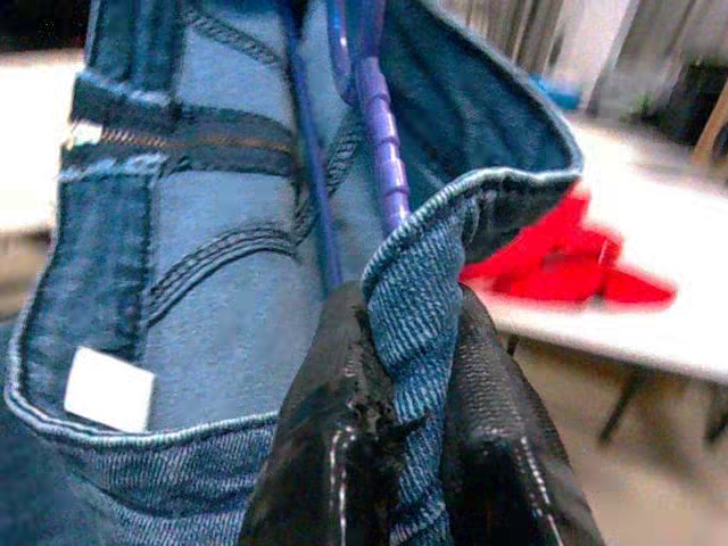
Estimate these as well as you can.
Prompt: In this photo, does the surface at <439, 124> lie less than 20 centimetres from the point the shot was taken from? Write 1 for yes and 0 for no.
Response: 1

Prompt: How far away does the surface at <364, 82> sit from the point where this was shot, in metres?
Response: The camera is 0.131 metres from the surface at <364, 82>.

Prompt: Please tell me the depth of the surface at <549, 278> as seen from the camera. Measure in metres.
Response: It's 0.469 metres away.

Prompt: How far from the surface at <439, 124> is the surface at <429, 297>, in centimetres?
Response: I get 8.4 centimetres.

